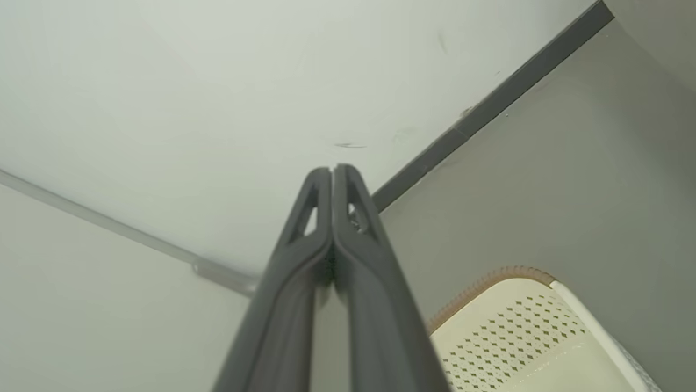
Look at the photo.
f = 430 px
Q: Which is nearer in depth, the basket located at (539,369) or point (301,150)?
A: the basket located at (539,369)
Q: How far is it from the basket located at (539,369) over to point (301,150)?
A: 56.5 centimeters
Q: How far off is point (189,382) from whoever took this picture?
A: 93.1 centimeters
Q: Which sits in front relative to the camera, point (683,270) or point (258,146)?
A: point (683,270)
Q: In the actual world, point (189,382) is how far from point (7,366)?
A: 35.6 centimeters
